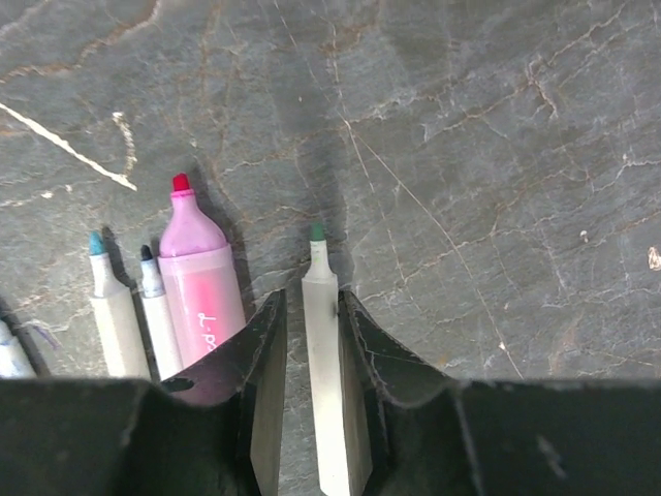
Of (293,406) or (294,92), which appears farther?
(293,406)

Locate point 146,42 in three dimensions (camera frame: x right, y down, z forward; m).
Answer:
(-0.058, -0.065, 0.139)

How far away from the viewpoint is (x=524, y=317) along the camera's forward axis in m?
0.178

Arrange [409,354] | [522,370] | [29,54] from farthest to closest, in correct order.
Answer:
[522,370] > [29,54] > [409,354]

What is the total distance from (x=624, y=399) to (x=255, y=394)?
0.050 metres

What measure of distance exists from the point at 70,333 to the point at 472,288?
0.147m

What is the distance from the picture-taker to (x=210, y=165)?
0.149 metres

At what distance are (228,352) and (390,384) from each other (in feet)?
0.116

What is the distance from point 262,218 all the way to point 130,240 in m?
0.045

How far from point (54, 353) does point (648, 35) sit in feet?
0.788

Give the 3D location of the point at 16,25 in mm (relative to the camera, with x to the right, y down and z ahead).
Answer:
(-96, -68, 132)

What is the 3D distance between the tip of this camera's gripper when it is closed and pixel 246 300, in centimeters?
2.6

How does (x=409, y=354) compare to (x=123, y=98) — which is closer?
(x=409, y=354)

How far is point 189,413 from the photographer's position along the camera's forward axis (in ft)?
0.140

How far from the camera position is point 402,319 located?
170 millimetres

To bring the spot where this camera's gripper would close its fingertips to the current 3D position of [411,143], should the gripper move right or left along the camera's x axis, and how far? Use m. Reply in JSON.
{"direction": "right", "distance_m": 0.034}

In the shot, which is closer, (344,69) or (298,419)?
(344,69)

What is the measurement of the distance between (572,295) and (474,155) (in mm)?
70

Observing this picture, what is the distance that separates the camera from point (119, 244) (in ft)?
0.488

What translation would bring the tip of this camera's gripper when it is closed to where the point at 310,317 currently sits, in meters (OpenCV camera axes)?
(-0.001, 0.008, 0.011)

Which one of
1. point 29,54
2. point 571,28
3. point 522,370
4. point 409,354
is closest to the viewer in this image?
point 409,354

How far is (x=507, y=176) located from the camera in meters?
0.165

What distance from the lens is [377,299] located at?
0.167 meters

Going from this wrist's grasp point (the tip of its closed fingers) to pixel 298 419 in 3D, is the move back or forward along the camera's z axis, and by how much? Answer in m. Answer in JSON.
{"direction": "forward", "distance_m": 0.022}

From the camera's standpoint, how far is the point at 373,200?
0.523ft

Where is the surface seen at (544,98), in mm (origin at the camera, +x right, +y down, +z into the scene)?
(77, -54, 162)

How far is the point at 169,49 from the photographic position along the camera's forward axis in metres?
0.140
